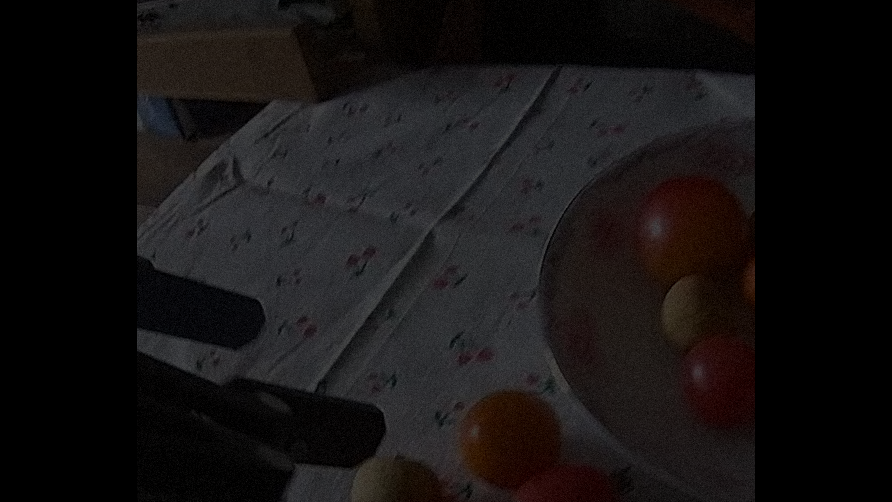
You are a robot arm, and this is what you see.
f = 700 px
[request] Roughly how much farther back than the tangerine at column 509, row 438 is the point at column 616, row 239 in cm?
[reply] by 5.9 centimeters
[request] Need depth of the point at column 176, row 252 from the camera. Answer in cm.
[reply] About 36.1 centimeters from the camera.
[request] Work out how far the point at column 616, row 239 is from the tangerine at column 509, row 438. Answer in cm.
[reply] About 9.5 centimeters, straight-line.
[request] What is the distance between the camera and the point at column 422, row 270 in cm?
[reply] I'd say 30.3 centimeters.
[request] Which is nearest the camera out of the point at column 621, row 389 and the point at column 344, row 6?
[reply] Looks like the point at column 621, row 389.
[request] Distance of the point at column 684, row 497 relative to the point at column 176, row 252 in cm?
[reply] Around 28.4 centimeters.
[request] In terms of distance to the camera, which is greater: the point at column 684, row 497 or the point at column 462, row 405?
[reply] The point at column 462, row 405 is the farther one.
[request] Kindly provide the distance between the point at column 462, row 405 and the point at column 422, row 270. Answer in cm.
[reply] Roughly 7.5 centimeters in a straight line.
